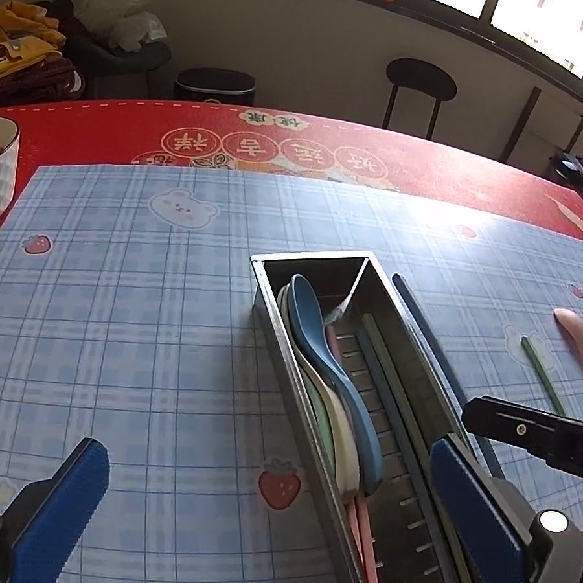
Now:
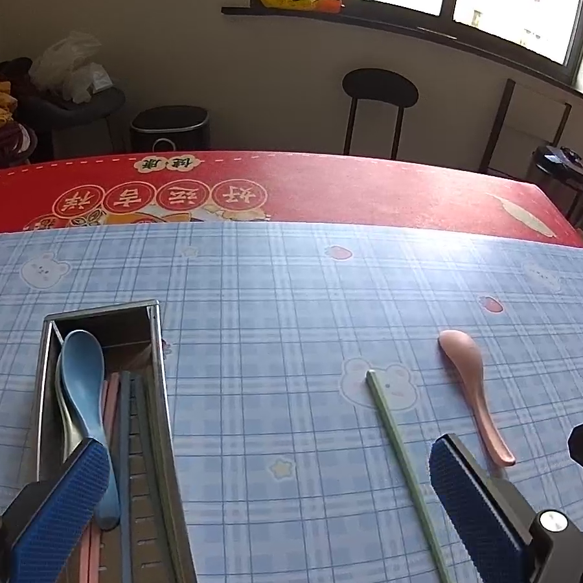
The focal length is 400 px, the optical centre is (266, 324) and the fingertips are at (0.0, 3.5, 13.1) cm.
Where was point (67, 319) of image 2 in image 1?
[282, 261]
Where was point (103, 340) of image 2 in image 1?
[318, 288]
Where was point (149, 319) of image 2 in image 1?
[373, 269]
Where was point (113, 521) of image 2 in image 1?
[378, 482]
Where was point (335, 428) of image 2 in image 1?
[514, 383]
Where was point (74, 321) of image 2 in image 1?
[288, 265]
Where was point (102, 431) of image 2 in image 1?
[351, 386]
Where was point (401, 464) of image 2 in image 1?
[560, 414]
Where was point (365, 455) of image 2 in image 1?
[537, 406]
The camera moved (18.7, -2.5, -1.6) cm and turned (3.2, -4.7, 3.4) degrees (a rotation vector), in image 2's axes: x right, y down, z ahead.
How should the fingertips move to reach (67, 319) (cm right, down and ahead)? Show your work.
In image 1: (282, 261)
Lens distortion: too large to triangulate
Depth by eye ≈ 28.9 cm
Right of the camera ≈ -15.8 cm
Down from the camera ≈ -0.4 cm
From the fingertips = (right, down, depth) - fingertips = (-15.8, -0.4, 28.9) - (0.0, 3.5, 13.1) = (-15.8, -3.9, 15.8) cm
Would closing now pinch that exact spot? no
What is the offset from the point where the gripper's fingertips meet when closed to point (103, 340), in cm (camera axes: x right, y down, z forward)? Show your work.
In image 1: (318, 288)
Lens distortion: small
Without the rotation = (318, 288) rotated by (-3.2, 4.7, -3.4) degrees = (350, 306)
Disparity in x = 350 - 103 = 247 px
Pixels from centre = 350 - 266 = 84 px
Depth = (focal length · move right - pixels from centre · move ahead) / disparity = (400 · 18.7 - 84 · (-1.6)) / 247 = (7480 - (-134.4)) / 247 = 7614.4 / 247 = 30.8 cm
Right of the camera ≈ -13.4 cm
Down from the camera ≈ 1.3 cm
From the fingertips = (right, down, depth) - fingertips = (-13.4, 1.3, 30.8) - (0.0, 3.5, 13.1) = (-13.4, -2.2, 17.7) cm
Would closing now pinch that exact spot? no
